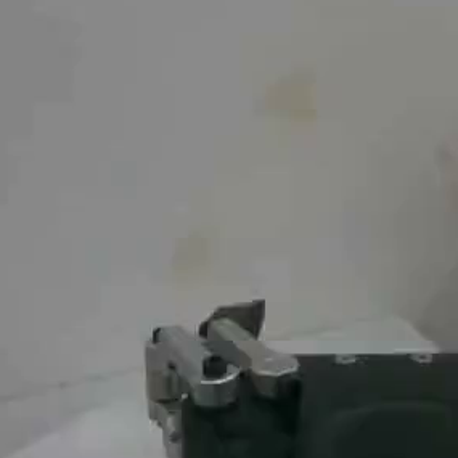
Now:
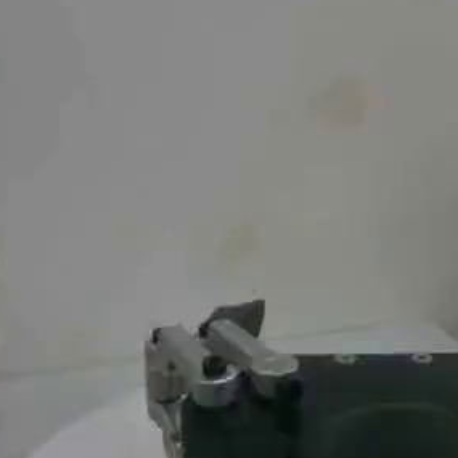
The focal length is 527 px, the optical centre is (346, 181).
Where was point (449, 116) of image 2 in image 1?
[402, 103]
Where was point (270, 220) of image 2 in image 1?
[224, 226]
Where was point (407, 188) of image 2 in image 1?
[365, 181]
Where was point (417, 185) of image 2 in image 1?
[374, 177]
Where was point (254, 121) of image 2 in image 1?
[199, 125]
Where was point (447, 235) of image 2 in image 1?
[411, 226]
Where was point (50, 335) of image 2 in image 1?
[4, 361]
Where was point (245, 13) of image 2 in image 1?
[178, 14]
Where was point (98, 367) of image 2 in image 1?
[56, 390]
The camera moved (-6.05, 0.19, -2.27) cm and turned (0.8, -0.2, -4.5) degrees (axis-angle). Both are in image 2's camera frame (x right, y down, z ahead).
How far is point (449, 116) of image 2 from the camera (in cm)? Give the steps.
Match in image 1: (402, 103)
Lens distortion: small
Without the rotation = (402, 103) rotated by (-0.8, 0.2, 4.5) degrees = (409, 115)
Parallax in x = 409 − 449 = -40 px
Pixels from centre = 409 − 346 = 63 px
Depth = (focal length × move right − pixels from centre × move ahead) / parallax = (527 × (-6.05) − 63 × (-2.27)) / (-40) = (-3188.35 − (-143.01)) / (-40) = -3045.34 / (-40) = 76.1 cm
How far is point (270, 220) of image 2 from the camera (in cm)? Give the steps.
Match in image 1: (224, 226)
Lens distortion: small
Without the rotation = (224, 226) rotated by (-0.8, 0.2, 4.5) degrees = (222, 224)
Parallax in x = 222 − 270 = -48 px
Pixels from centre = 222 − 346 = -124 px
Depth = (focal length × move right − pixels from centre × move ahead) / parallax = (527 × (-6.05) − (-124) × (-2.27)) / (-48) = (-3188.35 − 281.48) / (-48) = -3469.83 / (-48) = 72.3 cm
